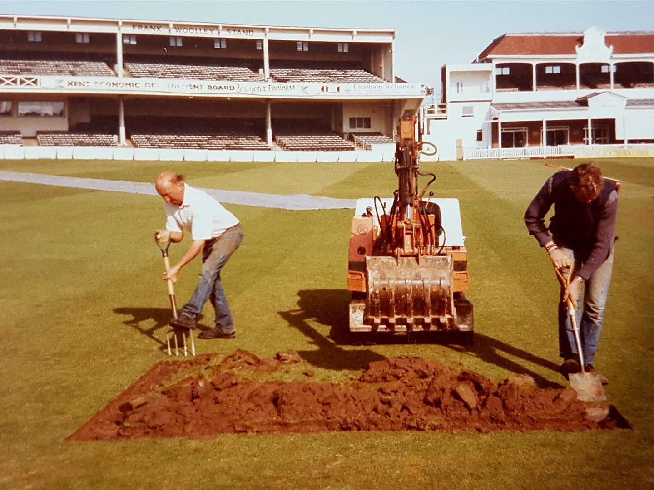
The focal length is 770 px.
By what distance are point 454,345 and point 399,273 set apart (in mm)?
1379

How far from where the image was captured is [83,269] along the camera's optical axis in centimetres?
1368

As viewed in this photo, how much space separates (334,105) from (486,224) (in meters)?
38.3

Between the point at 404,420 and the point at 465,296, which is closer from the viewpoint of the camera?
the point at 404,420

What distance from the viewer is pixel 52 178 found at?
30.2 m

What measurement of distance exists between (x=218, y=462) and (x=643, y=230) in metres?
14.2

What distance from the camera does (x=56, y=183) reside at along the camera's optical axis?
92.6 ft

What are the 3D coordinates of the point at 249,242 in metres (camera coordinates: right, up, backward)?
(-1.63, 0.05, -16.44)

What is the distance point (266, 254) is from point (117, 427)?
895 centimetres

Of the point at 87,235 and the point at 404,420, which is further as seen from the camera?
the point at 87,235

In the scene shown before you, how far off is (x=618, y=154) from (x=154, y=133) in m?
29.2

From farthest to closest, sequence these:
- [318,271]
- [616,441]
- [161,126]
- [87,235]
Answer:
[161,126] → [87,235] → [318,271] → [616,441]

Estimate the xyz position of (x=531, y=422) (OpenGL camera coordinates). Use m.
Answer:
(1.62, -1.41, -6.11)

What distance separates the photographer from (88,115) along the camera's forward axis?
5185 centimetres

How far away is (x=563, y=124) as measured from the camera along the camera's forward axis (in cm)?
6006

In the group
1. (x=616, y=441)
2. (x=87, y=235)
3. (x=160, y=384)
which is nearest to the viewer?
(x=616, y=441)

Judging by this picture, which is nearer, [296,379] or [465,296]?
[296,379]

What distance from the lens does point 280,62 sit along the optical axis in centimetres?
5931

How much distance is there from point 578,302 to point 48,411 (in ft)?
16.1

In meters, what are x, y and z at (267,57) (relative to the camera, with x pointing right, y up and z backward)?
(-4.21, 13.28, -54.93)

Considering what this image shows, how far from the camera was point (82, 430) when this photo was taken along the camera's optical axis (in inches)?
244

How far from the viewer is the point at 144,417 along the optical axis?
629cm

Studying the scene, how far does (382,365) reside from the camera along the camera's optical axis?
7490mm
